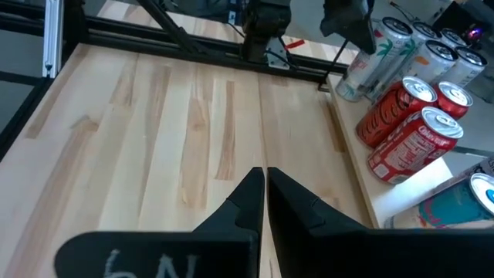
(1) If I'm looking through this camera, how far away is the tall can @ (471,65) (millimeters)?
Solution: approximately 397 millimeters
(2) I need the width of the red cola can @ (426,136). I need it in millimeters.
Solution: approximately 66 millimeters
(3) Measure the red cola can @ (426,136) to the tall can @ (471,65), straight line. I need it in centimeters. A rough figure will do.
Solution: approximately 19 centimeters
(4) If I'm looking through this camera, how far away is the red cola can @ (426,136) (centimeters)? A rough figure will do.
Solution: approximately 32 centimeters
